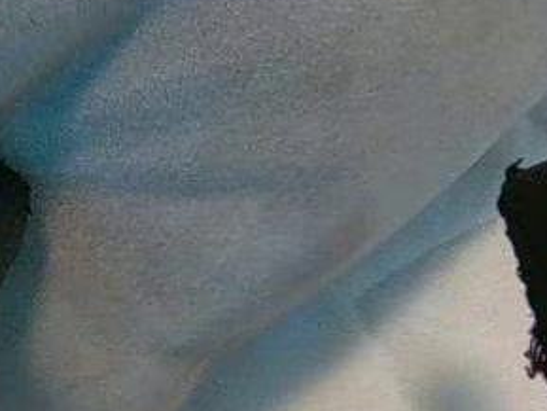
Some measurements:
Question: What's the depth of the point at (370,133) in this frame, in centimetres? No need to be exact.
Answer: The camera is 13 cm from the point at (370,133).

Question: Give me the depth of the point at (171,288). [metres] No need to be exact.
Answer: About 0.12 m from the camera.

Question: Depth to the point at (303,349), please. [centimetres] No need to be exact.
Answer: About 20 cm from the camera.

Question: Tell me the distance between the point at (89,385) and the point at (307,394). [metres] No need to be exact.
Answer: Best guess: 0.08 m.

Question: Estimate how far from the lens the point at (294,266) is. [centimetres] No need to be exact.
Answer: Around 14 cm.

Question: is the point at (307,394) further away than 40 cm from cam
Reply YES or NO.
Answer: NO

